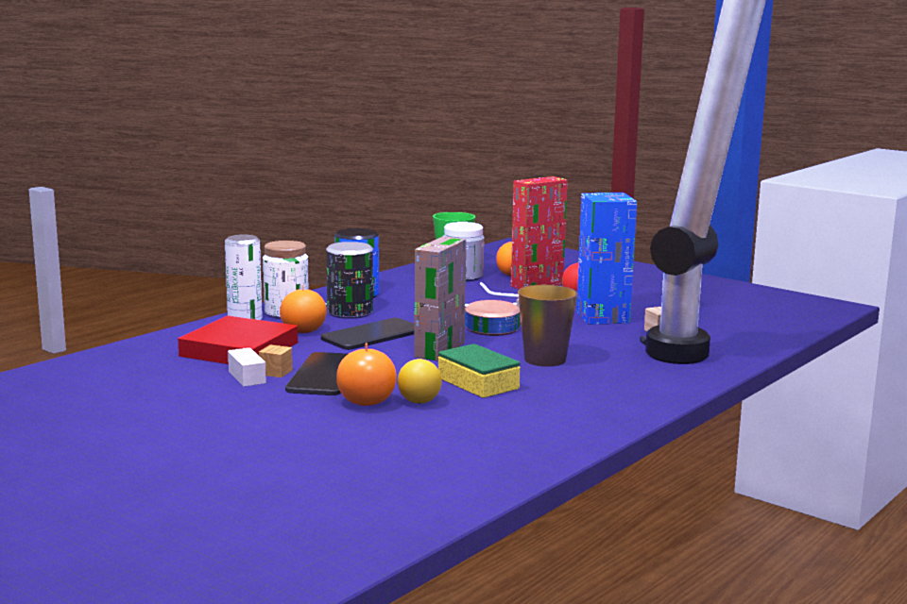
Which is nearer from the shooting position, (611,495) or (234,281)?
(234,281)

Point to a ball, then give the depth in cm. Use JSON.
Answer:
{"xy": [419, 381], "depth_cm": 148.8}

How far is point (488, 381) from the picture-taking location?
1.539 m

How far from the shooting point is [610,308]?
1.867 meters

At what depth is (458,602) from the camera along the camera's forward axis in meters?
2.717

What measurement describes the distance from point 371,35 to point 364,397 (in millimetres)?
3792

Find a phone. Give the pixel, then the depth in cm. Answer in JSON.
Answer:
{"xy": [369, 333], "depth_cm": 177.9}

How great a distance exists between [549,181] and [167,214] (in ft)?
12.348

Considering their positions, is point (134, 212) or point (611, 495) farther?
point (134, 212)

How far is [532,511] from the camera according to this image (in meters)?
1.258

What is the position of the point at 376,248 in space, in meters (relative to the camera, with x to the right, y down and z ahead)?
(-0.128, -0.089, 1.979)

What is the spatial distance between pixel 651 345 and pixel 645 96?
3.324 meters

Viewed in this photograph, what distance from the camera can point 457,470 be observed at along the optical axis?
1319mm

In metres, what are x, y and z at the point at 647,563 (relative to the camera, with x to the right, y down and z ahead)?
(0.476, 0.642, 2.907)

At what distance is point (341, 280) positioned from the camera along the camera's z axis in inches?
73.32

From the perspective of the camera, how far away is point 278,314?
6.125 feet

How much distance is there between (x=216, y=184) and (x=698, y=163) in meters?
4.044

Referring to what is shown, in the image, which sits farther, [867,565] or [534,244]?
[867,565]

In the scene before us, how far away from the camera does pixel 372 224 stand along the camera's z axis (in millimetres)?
5272
